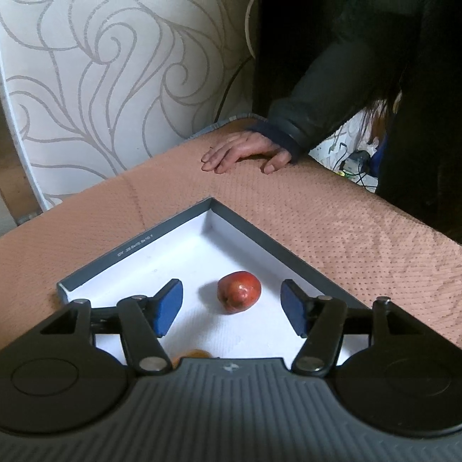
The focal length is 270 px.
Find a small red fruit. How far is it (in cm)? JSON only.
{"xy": [239, 291], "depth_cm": 20.2}
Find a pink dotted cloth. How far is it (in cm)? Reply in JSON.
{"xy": [356, 231], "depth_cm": 29.8}
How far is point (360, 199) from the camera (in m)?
0.346
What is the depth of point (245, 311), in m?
0.211
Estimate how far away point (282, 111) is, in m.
0.407
